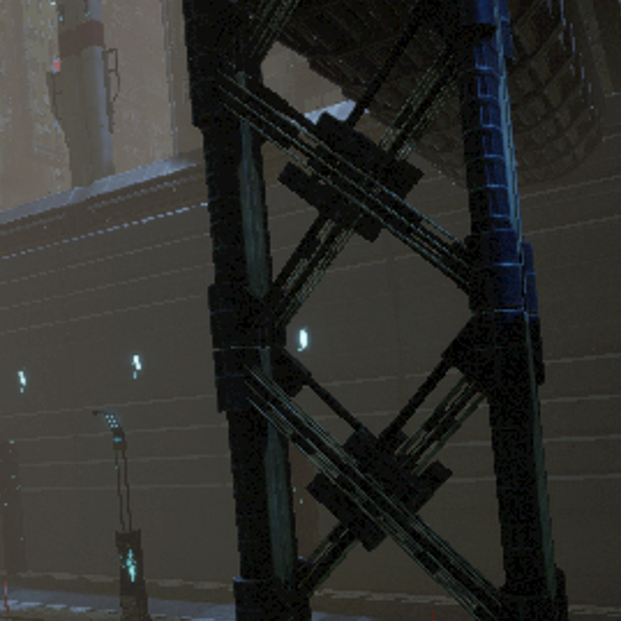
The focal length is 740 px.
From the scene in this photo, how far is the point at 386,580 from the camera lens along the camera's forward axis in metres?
20.3

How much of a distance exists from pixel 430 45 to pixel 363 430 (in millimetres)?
6286

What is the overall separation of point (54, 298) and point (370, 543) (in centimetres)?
2169

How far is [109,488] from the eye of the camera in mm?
24282

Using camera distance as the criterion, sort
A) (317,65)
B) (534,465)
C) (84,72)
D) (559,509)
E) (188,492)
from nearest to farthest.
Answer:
(534,465) → (317,65) → (559,509) → (188,492) → (84,72)

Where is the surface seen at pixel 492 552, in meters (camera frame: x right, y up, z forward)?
(4.59, -6.29, 19.23)

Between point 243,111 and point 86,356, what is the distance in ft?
63.6

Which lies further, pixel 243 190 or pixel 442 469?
pixel 243 190

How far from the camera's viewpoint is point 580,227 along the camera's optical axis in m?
18.9

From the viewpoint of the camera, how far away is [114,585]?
2268cm

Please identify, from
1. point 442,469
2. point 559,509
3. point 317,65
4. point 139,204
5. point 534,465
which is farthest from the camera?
point 139,204

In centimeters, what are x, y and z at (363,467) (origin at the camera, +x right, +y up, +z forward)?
(46, -147, 684)

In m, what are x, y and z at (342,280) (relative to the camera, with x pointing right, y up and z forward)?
(0.78, 0.75, 21.28)

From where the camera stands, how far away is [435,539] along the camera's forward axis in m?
6.56

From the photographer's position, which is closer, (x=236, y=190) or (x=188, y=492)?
(x=236, y=190)

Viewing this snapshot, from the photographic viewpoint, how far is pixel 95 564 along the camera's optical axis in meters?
24.6

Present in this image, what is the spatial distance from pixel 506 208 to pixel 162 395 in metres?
19.0

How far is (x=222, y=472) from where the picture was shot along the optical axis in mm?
22724

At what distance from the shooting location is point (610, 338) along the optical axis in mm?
18609

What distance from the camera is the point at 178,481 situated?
23.1m

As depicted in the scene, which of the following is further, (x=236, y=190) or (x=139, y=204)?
(x=139, y=204)

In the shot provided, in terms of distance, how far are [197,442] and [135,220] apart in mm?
7912

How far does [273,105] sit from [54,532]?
21906 mm
